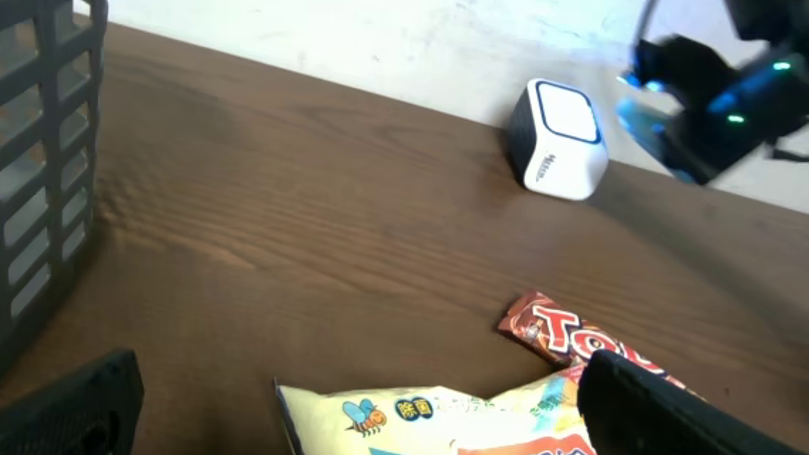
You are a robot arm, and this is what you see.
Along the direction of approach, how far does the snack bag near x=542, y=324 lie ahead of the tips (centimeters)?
Roughly 18.5 cm.
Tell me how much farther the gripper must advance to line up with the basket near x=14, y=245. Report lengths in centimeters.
Estimated 8.2 cm.
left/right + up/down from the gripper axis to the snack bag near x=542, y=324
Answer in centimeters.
It's 13.1 cm right and 14.1 cm down.
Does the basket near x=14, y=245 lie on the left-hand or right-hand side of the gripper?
Left, no doubt.
